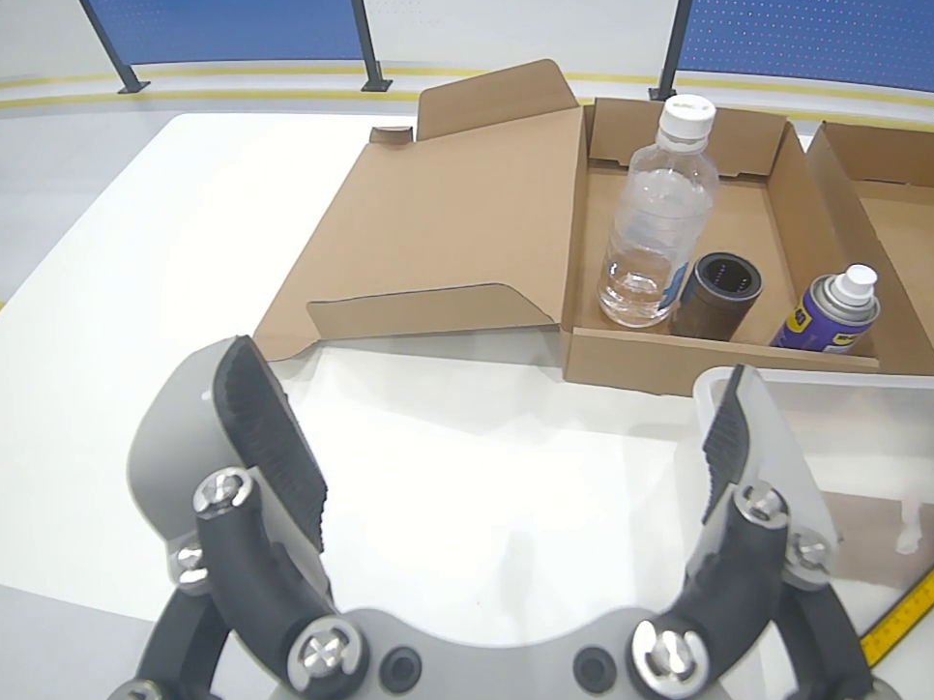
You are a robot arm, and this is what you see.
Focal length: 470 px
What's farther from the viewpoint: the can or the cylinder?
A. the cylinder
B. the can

A

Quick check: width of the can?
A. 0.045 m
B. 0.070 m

A

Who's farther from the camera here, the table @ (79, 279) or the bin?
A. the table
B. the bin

A

